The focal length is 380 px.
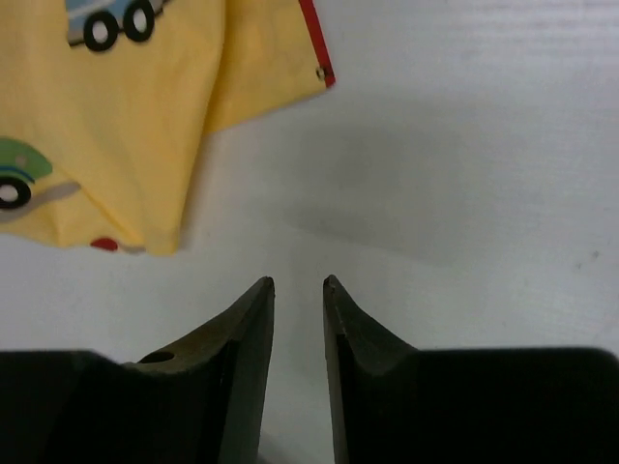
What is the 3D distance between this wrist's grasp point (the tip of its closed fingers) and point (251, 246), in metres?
0.05

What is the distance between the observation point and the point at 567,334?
0.15 meters

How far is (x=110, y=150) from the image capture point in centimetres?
18.9

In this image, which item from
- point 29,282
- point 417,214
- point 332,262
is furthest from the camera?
point 29,282

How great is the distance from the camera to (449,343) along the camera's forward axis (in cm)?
17.2

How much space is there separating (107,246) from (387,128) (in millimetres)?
172

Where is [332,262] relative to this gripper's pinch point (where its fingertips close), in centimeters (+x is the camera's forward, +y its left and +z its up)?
(2.9, -1.5, 0.6)

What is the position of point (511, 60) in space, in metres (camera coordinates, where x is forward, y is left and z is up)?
(0.130, -0.069, 0.060)

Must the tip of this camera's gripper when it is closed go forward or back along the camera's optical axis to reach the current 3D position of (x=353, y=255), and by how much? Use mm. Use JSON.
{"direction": "forward", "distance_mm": 24}

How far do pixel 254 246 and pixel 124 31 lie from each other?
0.11 m

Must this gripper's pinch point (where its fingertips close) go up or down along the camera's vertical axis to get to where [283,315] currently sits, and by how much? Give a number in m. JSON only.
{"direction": "down", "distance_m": 0.022}

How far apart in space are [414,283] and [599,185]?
77mm

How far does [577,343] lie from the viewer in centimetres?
15.3

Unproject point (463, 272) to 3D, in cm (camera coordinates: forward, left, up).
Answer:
(15.9, -6.4, -1.6)

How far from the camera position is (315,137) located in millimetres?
161

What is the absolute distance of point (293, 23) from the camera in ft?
0.48

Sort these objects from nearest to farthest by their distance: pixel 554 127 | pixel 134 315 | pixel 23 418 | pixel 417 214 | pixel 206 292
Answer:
1. pixel 23 418
2. pixel 554 127
3. pixel 417 214
4. pixel 206 292
5. pixel 134 315

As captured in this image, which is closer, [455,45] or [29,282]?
[455,45]

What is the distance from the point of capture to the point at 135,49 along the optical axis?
166 mm

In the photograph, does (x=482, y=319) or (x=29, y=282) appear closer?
(x=482, y=319)

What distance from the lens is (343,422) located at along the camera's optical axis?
2.57 inches

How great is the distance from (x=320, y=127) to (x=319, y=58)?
0.03 metres

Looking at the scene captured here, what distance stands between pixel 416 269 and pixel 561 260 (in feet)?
0.18

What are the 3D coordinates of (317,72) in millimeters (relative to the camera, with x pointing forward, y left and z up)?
(152, -3, 65)

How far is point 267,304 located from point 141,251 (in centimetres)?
12.0

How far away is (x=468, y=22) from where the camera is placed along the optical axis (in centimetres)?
13.0

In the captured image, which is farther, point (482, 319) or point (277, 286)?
point (277, 286)
